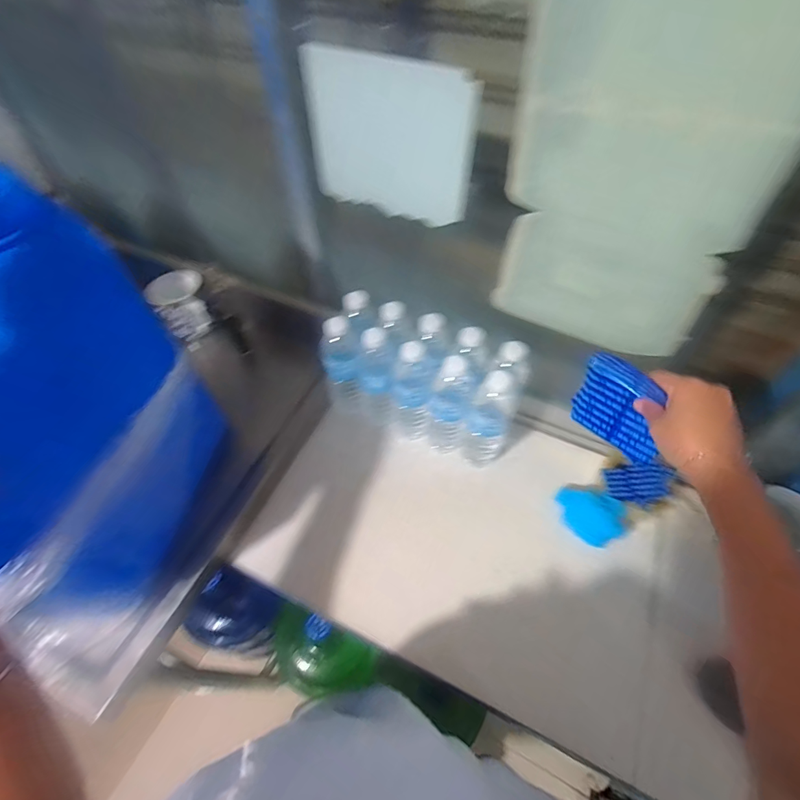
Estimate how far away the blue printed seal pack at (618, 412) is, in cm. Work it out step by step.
Edge pixels: (575, 393), (659, 454)
Actual span ≈ 11.6 cm
Span in pixels = √((659 - 575)² + (454 - 393)²) = 104 px
Focal length ≈ 410 px
Depth = focal length · actual span / span in pixels = 410 · 11.6 / 104 = 45.7 cm
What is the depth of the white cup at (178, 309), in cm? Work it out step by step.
Edge pixels: (162, 274), (208, 334)
Actual span ≈ 14.8 cm
Span in pixels = √((208 - 162)² + (334 - 274)²) = 76 px
Depth = focal length · actual span / span in pixels = 410 · 14.8 / 76 = 79.8 cm
